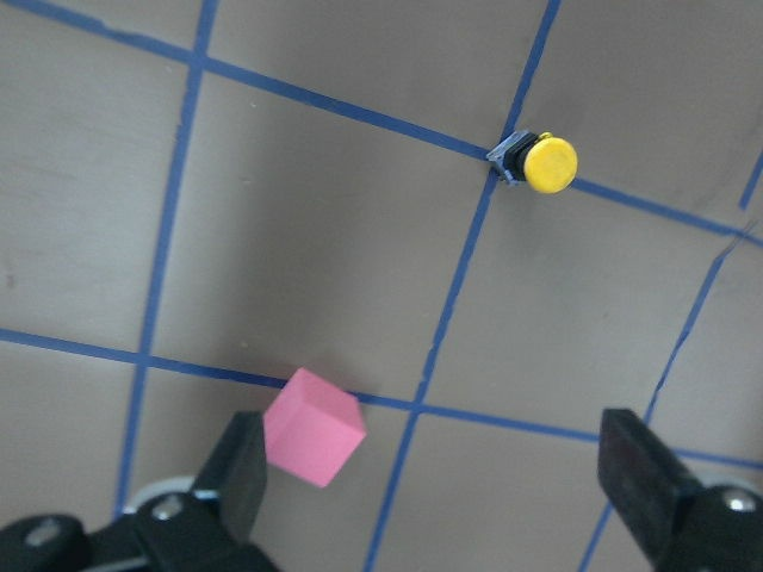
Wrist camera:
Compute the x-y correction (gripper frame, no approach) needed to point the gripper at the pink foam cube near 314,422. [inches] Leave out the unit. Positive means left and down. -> [3.0, 4.9]
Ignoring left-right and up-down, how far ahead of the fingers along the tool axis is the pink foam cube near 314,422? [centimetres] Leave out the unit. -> 25.4
